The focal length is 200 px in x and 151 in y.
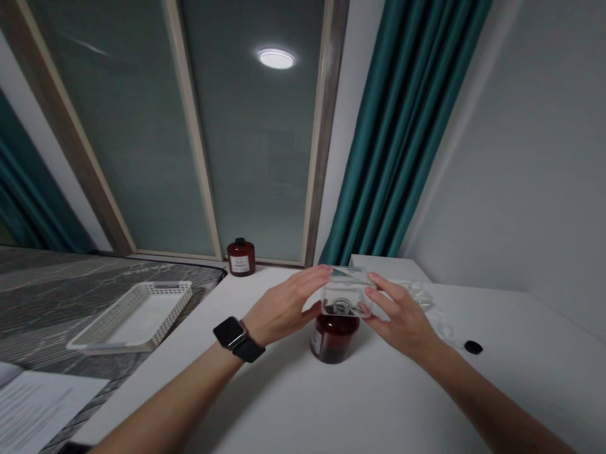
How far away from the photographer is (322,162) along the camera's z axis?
1198 mm

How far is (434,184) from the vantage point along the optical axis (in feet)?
3.735

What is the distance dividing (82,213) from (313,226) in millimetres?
2052

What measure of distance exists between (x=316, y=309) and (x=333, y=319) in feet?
0.155

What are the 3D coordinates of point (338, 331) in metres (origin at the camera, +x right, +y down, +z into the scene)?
(0.058, 0.226, 0.314)

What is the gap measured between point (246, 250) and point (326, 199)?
0.873 metres

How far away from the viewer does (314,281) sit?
24.9 cm

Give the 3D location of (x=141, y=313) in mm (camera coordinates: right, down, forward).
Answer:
(-525, 375, 669)

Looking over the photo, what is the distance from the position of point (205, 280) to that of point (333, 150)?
1.110 m

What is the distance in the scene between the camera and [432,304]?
491 millimetres

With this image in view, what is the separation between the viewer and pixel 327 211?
1.354 meters

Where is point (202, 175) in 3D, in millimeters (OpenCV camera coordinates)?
(-723, -493, 1483)

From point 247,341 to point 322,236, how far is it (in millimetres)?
1251

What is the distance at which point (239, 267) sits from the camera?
0.573m

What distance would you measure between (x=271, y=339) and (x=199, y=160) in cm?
153.0

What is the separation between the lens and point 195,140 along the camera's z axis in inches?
52.02

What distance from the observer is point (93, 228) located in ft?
6.424

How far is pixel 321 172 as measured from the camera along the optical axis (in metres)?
1.220
